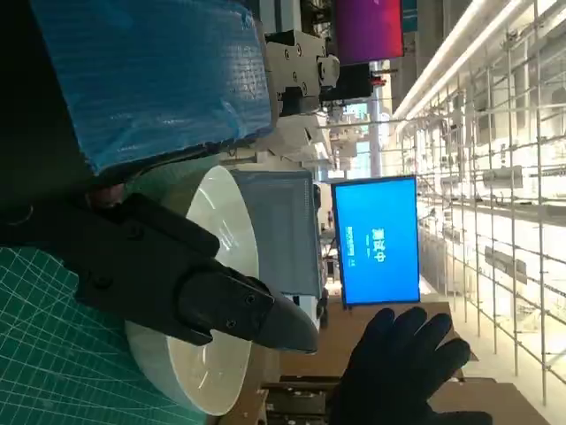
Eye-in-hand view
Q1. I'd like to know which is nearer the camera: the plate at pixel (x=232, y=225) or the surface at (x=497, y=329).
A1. plate at pixel (x=232, y=225)

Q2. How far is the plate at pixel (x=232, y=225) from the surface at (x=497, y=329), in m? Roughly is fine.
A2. 4.3

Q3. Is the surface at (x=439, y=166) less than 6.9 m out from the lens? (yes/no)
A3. Yes.

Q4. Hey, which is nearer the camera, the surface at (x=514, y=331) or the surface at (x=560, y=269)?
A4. surface at (x=560, y=269)

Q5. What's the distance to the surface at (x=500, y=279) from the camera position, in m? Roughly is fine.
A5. 3.7

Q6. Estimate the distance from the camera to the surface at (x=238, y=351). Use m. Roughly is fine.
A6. 0.4

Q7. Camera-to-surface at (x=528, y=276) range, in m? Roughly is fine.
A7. 3.4

